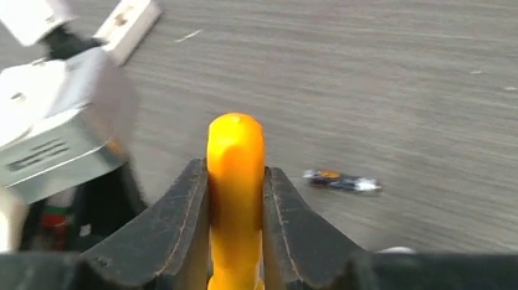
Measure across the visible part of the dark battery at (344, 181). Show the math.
Physical span ≈ 4.6 cm
Endpoints: (303, 175), (381, 187)
Span in pixels = √((381 - 303)² + (187 - 175)²) = 79 px
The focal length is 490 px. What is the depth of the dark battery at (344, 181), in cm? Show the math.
Distance = focal length · physical span / span in pixels = 490 · 4.6 / 79 = 28.5 cm
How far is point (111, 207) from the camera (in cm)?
22.2
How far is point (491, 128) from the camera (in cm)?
26.2
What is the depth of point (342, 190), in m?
0.281
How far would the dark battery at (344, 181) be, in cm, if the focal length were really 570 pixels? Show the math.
Distance = focal length · physical span / span in pixels = 570 · 4.6 / 79 = 33.2 cm
